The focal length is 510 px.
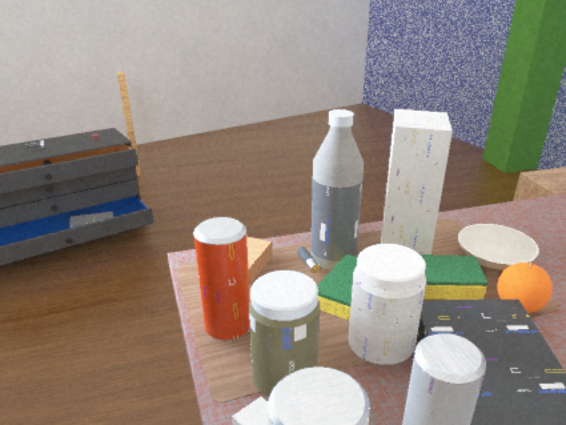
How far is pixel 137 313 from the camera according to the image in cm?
205.3

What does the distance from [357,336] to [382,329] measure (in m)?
0.036

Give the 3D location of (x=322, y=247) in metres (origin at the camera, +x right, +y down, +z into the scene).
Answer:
(0.055, 0.047, 0.691)

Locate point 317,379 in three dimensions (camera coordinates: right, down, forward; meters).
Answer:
(0.026, 0.126, 0.379)

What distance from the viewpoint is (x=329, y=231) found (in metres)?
0.675

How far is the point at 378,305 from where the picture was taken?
49.7cm

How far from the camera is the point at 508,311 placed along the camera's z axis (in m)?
0.560

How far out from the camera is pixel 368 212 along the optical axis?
2.810m

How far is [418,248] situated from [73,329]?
1.651 metres

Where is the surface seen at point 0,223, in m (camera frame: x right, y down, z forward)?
(-1.176, 0.051, 2.289)

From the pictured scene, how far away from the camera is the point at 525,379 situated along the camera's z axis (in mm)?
466

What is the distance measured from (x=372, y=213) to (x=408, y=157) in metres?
2.185

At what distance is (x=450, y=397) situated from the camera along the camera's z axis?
0.351 meters

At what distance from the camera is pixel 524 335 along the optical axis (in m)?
0.523

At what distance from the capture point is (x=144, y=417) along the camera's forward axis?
1.597 m
